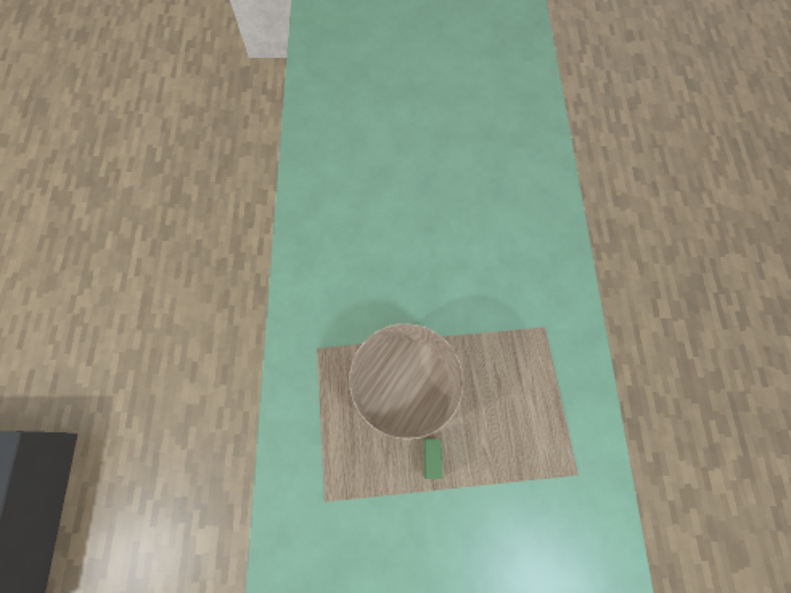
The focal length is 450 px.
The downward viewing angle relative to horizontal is 72 deg.
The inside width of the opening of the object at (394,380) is 7.4 inches.
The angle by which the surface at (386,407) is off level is 0 deg.
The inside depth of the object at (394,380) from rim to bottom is 3.2 inches.
